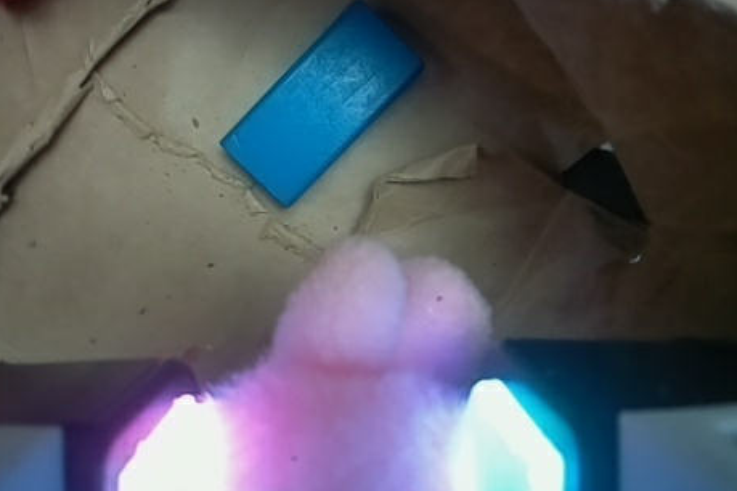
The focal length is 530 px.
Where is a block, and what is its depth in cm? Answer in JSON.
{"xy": [321, 101], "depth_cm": 17.8}
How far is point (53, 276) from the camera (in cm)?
18.8
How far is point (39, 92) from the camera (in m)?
0.190
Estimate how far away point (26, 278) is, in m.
0.188
